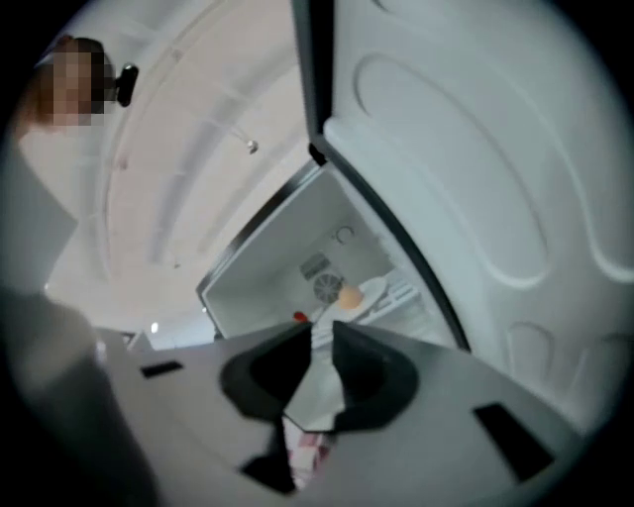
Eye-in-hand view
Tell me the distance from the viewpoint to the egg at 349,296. 25 centimeters
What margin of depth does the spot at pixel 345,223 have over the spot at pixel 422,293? 21 centimeters
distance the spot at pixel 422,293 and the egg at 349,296 12 centimeters
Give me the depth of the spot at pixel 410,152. 7 centimeters
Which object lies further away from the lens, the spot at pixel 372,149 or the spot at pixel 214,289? the spot at pixel 214,289
